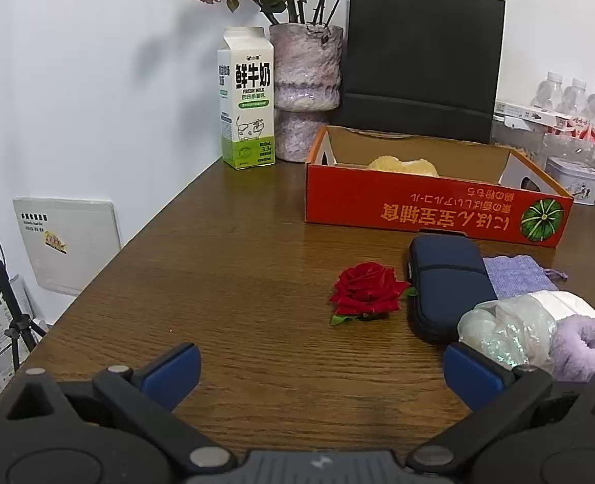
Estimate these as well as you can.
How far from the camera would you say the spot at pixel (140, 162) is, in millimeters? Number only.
844
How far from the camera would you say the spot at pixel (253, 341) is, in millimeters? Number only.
279
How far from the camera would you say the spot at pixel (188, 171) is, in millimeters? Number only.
835
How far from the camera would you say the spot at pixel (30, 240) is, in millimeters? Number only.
1017
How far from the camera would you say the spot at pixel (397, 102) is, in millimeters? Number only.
585
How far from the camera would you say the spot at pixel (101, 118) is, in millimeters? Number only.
804
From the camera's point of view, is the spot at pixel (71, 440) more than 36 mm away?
Yes
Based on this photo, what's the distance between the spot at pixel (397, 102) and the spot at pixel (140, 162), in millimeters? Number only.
599
